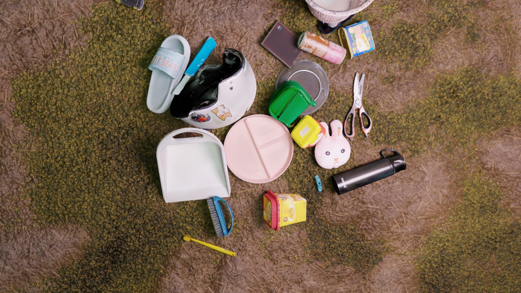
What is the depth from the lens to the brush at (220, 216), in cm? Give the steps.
Opposite edges: (216, 196), (227, 235)
Real size across the line of sight ≈ 13.6 cm
Size in pixels = sqrt((227 - 216)^2 + (235 - 196)^2) = 41 px
Focal length ≈ 370 px
Distance from the camera = focal length * real size / size in pixels = 370 * 13.6 / 41 = 122.7 cm
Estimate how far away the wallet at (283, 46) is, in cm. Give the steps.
Opposite edges: (268, 31), (298, 55)
Real size across the line of sight ≈ 12.1 cm
Size in pixels = sqrt((298 - 268)^2 + (55 - 31)^2) = 38 px
Distance from the camera = focal length * real size / size in pixels = 370 * 12.1 / 38 = 117.8 cm
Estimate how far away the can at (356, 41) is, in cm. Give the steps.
Opposite edges: (351, 24), (360, 54)
Real size across the line of sight ≈ 10.0 cm
Size in pixels = sqrt((360 - 351)^2 + (54 - 24)^2) = 31 px
Distance from the camera = focal length * real size / size in pixels = 370 * 10.0 / 31 = 119.4 cm
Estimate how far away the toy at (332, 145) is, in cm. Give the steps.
Opposite edges: (334, 119), (334, 168)
Real size across the line of sight ≈ 16.1 cm
Size in pixels = 168 - 119 = 49 px
Distance from the camera = focal length * real size / size in pixels = 370 * 16.1 / 49 = 121.6 cm
